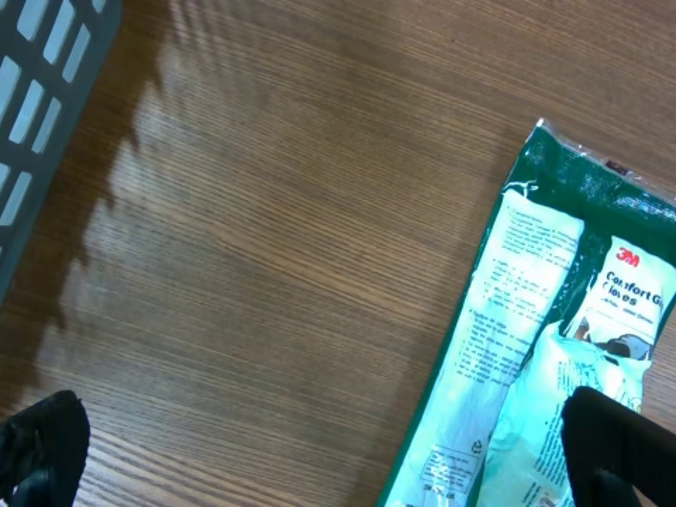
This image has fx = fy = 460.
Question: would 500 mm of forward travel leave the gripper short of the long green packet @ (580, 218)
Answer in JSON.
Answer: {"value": false}

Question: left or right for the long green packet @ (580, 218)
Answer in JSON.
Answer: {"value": "right"}

